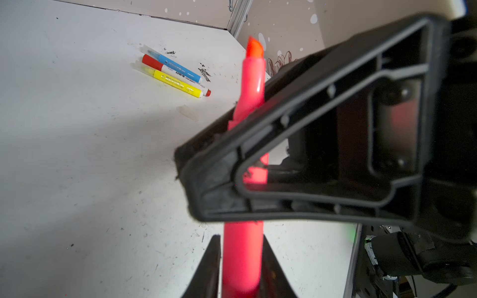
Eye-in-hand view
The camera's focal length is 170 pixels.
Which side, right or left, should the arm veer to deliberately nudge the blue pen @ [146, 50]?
left

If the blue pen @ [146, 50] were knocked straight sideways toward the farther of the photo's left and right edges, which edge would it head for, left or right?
right

